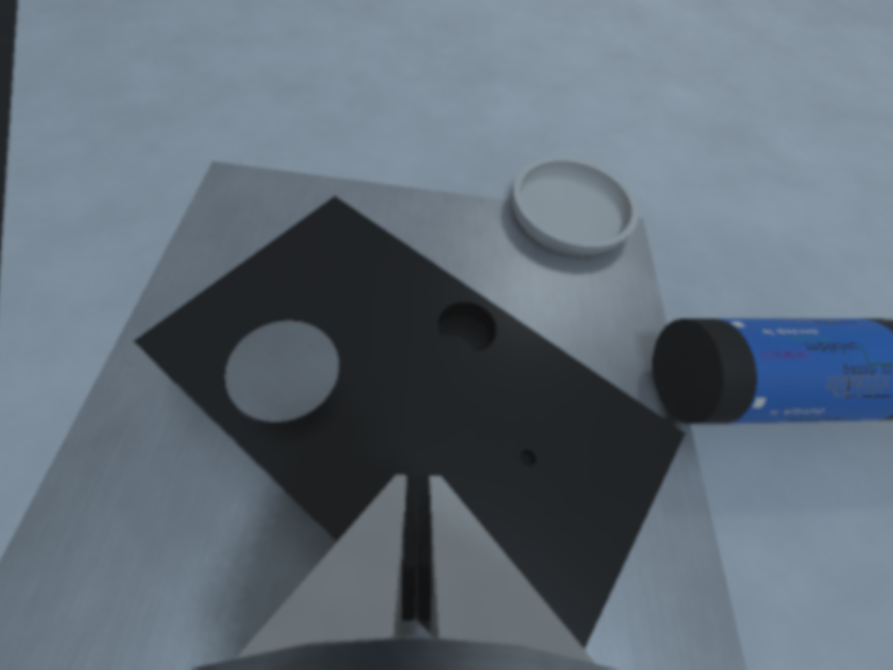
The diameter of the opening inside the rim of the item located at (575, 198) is 7 cm.
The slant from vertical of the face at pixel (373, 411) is 90 degrees.
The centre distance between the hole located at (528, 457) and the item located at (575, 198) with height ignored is 18 cm.
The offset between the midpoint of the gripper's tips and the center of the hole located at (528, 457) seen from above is 5 cm.
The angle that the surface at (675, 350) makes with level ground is 90 degrees.
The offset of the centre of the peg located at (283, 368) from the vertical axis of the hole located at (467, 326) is 8 cm.
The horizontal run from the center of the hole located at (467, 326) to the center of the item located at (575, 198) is 14 cm.
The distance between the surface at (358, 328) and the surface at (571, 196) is 19 cm.
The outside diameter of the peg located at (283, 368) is 4 cm.
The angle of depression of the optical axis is 60 degrees.
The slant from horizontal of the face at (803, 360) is 15 degrees.
